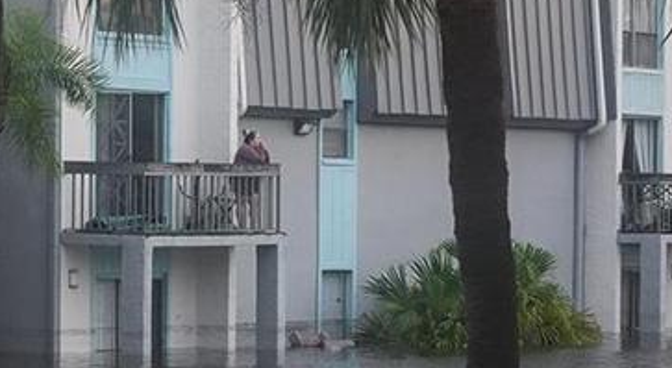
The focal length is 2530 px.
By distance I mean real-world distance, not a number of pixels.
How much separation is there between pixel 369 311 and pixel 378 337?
3.82ft

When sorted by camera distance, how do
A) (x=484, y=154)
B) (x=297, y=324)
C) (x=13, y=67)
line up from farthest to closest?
1. (x=297, y=324)
2. (x=13, y=67)
3. (x=484, y=154)

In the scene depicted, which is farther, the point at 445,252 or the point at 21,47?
the point at 445,252

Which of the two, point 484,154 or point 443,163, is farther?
point 443,163

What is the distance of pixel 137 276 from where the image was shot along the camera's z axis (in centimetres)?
4068

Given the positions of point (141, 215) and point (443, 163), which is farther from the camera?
point (443, 163)

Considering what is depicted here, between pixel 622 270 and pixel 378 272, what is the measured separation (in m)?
7.49

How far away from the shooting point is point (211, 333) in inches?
1714

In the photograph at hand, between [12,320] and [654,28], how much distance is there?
17352 millimetres

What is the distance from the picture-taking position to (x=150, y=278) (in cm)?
4137

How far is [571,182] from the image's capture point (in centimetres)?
5218

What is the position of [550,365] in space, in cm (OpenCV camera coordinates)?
(351, 297, 4149)

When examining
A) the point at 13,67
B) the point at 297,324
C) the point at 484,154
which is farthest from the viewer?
the point at 297,324

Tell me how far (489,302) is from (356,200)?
36288 millimetres

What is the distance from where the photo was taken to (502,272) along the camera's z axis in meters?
11.6

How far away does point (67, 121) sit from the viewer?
1606 inches

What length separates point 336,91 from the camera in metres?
46.0

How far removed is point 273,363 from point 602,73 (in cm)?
1325

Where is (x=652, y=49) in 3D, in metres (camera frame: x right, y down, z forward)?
(6.61, -2.82, 53.32)

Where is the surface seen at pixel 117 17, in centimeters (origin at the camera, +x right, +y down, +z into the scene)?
(-104, -80, 1211)

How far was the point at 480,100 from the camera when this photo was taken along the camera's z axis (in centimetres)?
1163

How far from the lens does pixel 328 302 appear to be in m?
47.6

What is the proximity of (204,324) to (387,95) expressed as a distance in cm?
630
